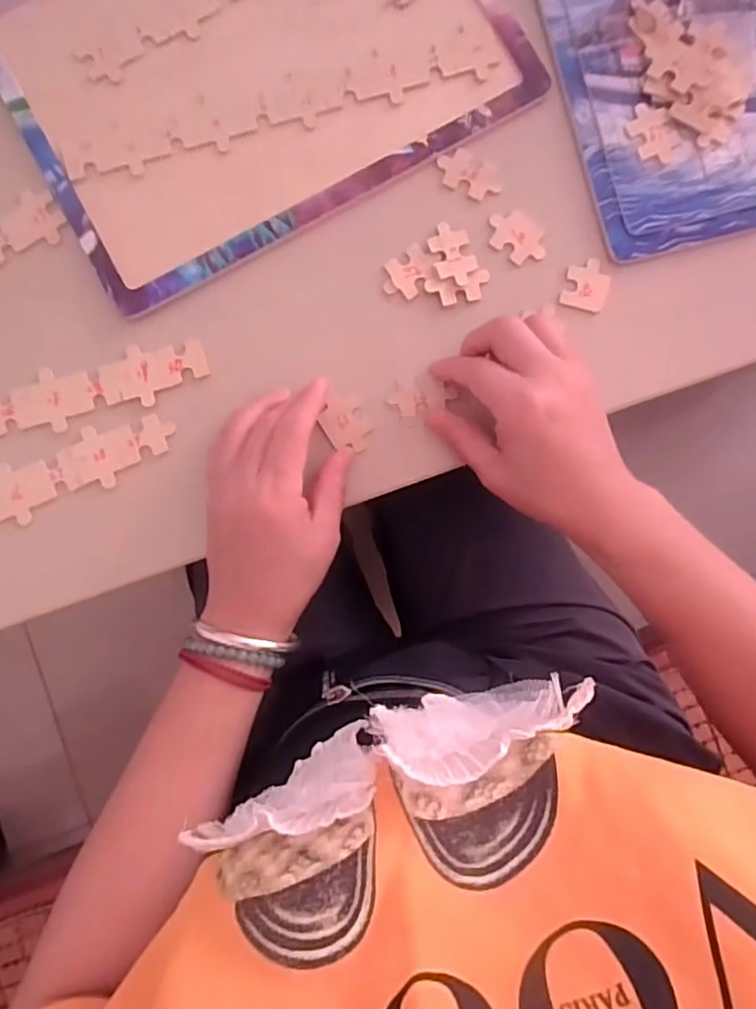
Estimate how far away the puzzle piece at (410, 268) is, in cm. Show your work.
Opposite edges: (411, 245), (411, 300)
Physical span ≈ 3.3 cm
Span in pixels = 300 - 245 = 55 px
Focal length ≈ 620 px
Distance = focal length * physical span / span in pixels = 620 * 3.3 / 55 = 37.2 cm
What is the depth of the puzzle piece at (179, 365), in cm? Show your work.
Opposite edges: (158, 372), (207, 358)
Physical span ≈ 3.1 cm
Span in pixels = sqrt((207 - 158)^2 + (372 - 358)^2) = 51 px
Distance = focal length * physical span / span in pixels = 620 * 3.1 / 51 = 37.7 cm
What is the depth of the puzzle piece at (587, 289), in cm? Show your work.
Opposite edges: (595, 258), (580, 311)
Physical span ≈ 3.3 cm
Span in pixels = sqrt((595 - 580)^2 + (311 - 258)^2) = 55 px
Distance = focal length * physical span / span in pixels = 620 * 3.3 / 55 = 37.2 cm
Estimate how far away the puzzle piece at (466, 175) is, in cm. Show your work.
Opposite edges: (436, 158), (501, 191)
Physical span ≈ 4.4 cm
Span in pixels = sqrt((501 - 436)^2 + (191 - 158)^2) = 73 px
Distance = focal length * physical span / span in pixels = 620 * 4.4 / 73 = 37.4 cm
